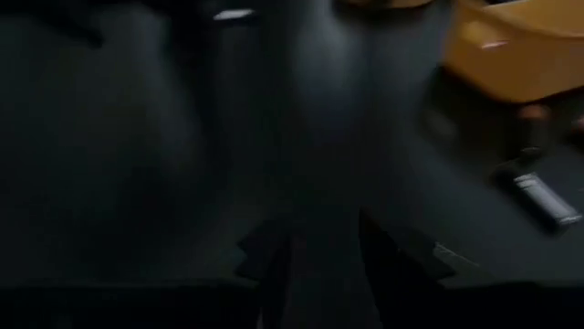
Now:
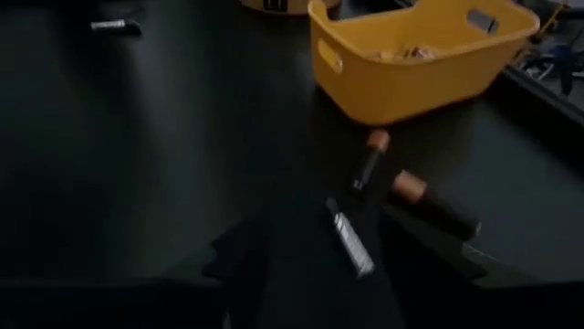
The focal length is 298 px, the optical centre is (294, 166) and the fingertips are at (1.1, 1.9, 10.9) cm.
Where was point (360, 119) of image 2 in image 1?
[507, 96]
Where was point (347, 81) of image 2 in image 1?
[502, 60]
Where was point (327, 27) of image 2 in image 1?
[489, 10]
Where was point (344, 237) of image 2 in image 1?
[536, 192]
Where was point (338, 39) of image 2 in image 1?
[510, 20]
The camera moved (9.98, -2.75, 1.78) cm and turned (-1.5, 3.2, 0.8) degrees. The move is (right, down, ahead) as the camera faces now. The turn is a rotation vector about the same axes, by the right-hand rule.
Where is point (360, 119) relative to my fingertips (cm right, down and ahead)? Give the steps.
In image 1: (507, 96)
Lens distortion: small
Without the rotation = (507, 96) rotated by (1.5, -3.2, -0.8) degrees = (483, 88)
Shift in x = 483 - 360 = 123 px
Pixels from centre = 483 - 294 = 189 px
Depth = (focal length · move right - pixels from centre · move ahead) / shift = (298 · 9.98 - 189 · 1.78) / 123 = (2974.04 - 336.42) / 123 = 2637.62 / 123 = 21.4 cm
Right of the camera = (x - centre x) · depth / focal length = (360 - 294) · 21.4 / 298 = 4.7 cm
Down from the camera = (y - centre y) · depth / focal length = (119 - 166) · 21.4 / 298 = -3.4 cm
From the fingertips = (right, down, depth) - fingertips = (4.7, -3.4, 21.4) - (1.1, 1.9, 10.9) = (3.6, -5.3, 10.5) cm
Between the fingers? no
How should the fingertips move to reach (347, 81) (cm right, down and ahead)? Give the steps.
In image 1: (502, 60)
Lens distortion: small
Without the rotation = (502, 60) rotated by (1.5, -3.2, -0.8) degrees = (478, 52)
Shift in x = 478 - 347 = 131 px
Pixels from centre = 478 - 294 = 184 px
Depth = (focal length · move right - pixels from centre · move ahead) / shift = (298 · 9.98 - 184 · 1.78) / 131 = (2974.04 - 327.52) / 131 = 2646.52 / 131 = 20.2 cm
Right of the camera = (x - centre x) · depth / focal length = (347 - 294) · 20.2 / 298 = 3.6 cm
Down from the camera = (y - centre y) · depth / focal length = (81 - 166) · 20.2 / 298 = -5.8 cm
From the fingertips = (right, down, depth) - fingertips = (3.6, -5.8, 20.2) - (1.1, 1.9, 10.9) = (2.5, -7.7, 9.3) cm
Between the fingers? no
